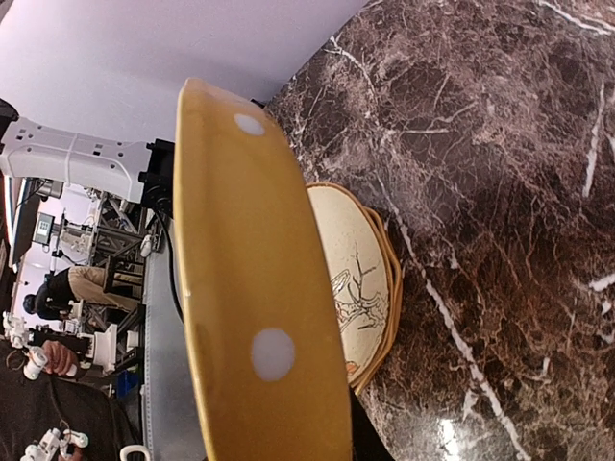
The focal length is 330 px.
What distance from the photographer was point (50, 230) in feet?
8.959

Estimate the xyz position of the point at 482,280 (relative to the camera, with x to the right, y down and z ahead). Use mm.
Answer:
(120, 32, 190)

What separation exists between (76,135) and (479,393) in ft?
1.517

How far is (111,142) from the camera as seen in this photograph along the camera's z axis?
0.343m

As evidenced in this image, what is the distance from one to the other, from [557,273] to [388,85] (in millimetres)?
235

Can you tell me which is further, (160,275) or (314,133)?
(160,275)

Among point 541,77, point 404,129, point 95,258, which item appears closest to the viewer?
point 541,77

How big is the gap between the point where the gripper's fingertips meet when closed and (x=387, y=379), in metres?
0.158

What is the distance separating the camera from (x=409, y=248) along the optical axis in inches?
9.55

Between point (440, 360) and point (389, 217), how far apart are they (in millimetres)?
122

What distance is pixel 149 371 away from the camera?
2.130 feet

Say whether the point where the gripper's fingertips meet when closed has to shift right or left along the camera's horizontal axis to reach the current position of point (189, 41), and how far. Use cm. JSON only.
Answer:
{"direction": "left", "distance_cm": 16.6}

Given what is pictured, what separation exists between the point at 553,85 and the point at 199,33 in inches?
17.89

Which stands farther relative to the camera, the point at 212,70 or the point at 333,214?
the point at 212,70

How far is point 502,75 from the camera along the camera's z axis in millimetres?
204

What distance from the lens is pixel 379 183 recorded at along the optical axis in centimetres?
28.2

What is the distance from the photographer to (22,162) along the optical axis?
28.8 cm

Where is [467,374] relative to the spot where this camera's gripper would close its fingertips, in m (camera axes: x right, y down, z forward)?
(0.108, 0.040, 0.086)

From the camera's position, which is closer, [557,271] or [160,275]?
[557,271]

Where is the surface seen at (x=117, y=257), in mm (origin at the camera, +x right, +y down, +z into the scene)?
(-1660, 244, 2714)

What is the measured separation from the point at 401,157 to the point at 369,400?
0.662ft

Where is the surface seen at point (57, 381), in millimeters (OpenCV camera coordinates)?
(-731, 456, 740)

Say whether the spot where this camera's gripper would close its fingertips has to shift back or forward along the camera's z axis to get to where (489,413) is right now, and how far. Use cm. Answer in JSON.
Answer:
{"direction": "back", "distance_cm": 2.8}

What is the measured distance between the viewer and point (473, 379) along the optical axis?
0.175 meters

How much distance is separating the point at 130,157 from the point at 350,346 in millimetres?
315

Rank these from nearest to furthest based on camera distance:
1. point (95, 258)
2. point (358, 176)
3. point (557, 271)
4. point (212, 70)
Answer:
1. point (557, 271)
2. point (358, 176)
3. point (212, 70)
4. point (95, 258)

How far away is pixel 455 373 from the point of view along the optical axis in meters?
0.186
